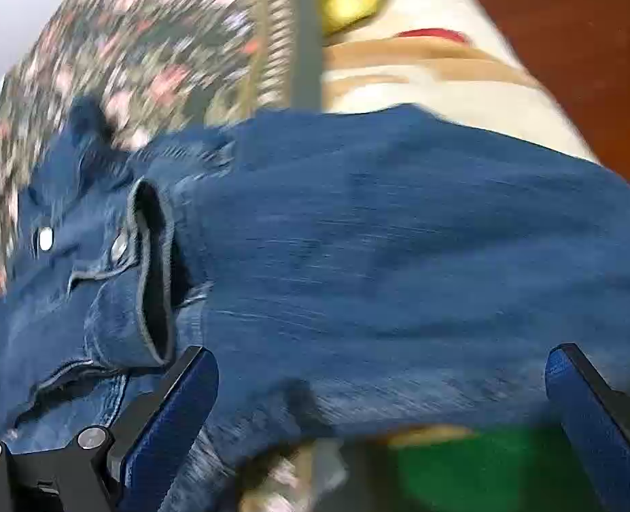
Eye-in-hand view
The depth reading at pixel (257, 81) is 28.9 cm.
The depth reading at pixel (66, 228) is 35.6 cm.
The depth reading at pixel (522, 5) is 97.0 cm.
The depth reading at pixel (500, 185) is 17.9 cm.
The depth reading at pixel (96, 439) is 7.3 cm.
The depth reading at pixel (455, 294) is 16.6 cm.
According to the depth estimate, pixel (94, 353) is 20.2 cm from the camera.
